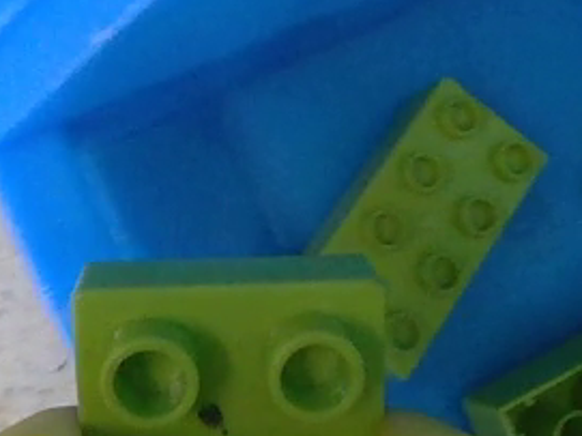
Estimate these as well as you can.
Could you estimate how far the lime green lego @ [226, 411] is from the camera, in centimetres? 8.8 centimetres
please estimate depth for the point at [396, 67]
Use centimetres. 21.4 centimetres
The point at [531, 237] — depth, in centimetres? 22.0 centimetres
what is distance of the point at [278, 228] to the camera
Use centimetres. 20.3 centimetres
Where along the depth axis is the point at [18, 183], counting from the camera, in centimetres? 13.9 centimetres
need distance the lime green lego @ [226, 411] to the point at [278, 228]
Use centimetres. 11.7 centimetres
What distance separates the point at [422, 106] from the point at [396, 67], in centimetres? 1.8 centimetres
